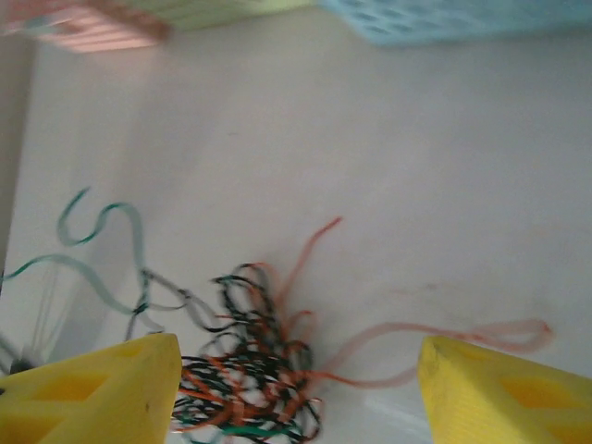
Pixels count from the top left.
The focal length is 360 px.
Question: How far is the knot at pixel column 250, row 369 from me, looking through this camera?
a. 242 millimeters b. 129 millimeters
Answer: a. 242 millimeters

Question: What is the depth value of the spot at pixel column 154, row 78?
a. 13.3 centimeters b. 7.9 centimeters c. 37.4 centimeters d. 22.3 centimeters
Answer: c. 37.4 centimeters

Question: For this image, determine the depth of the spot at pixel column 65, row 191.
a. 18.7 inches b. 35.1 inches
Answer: a. 18.7 inches

